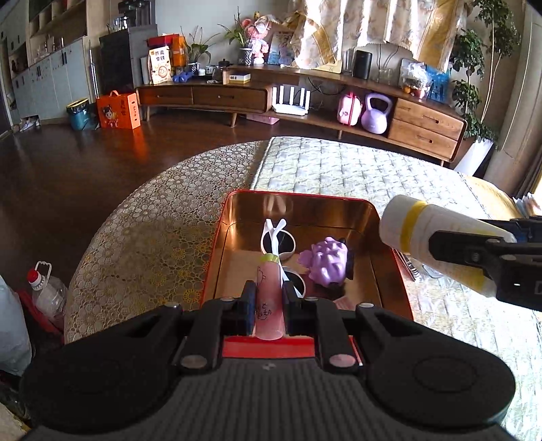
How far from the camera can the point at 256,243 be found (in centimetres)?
32.2

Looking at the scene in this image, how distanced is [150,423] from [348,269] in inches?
9.63

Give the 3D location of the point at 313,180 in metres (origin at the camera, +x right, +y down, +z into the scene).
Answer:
(0.079, -0.080, 0.440)

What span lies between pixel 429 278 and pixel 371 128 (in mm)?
1455

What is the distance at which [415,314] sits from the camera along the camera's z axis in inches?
9.95

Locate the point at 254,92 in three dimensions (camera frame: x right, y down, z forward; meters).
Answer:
(-0.095, -0.903, 1.547)

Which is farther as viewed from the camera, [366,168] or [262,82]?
[262,82]

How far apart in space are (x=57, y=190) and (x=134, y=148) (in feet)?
2.120

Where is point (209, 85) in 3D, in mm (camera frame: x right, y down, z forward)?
(-419, -1005, 1581)

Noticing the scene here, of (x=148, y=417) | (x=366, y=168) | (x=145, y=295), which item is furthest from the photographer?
(x=366, y=168)

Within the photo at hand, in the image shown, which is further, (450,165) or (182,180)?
(450,165)

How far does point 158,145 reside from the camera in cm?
160.4

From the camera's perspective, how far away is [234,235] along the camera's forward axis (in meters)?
0.326

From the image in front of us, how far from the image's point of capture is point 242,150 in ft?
1.716

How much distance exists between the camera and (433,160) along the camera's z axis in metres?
1.494

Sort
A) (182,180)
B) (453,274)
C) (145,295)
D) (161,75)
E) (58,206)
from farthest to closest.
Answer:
1. (161,75)
2. (58,206)
3. (182,180)
4. (145,295)
5. (453,274)

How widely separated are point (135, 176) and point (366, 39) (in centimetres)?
171.1

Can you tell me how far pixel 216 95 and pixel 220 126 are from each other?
26.0cm

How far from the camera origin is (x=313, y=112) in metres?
1.690

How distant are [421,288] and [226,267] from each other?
250mm

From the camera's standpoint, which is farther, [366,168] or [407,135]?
[407,135]

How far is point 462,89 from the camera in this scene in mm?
1175

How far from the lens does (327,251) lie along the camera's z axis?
0.824 ft
